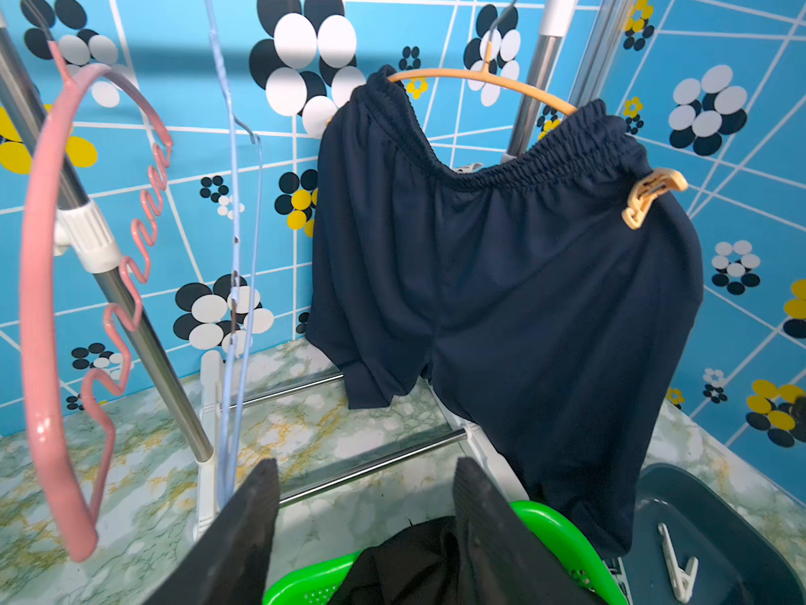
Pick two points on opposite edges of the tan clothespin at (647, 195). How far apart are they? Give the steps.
Physical size ~ 4.5 cm
Edge pixels: (622, 217), (678, 171)
Apparent size = sqrt((678 - 622)**2 + (217 - 171)**2) = 72 px
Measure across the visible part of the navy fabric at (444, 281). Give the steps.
Physical size ~ 44.0 cm
Edge pixels: (313, 243), (681, 351)
Apparent size = sqrt((681 - 313)**2 + (351 - 243)**2) = 384 px
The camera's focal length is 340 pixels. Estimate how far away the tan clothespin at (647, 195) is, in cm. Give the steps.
Depth = focal length * physical size / apparent size = 340 * 4.5 / 72 = 21.2 cm
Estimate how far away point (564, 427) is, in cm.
37.7
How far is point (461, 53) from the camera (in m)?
0.54
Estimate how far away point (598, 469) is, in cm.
37.9
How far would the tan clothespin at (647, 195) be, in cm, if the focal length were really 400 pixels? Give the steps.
Depth = focal length * physical size / apparent size = 400 * 4.5 / 72 = 25.0 cm
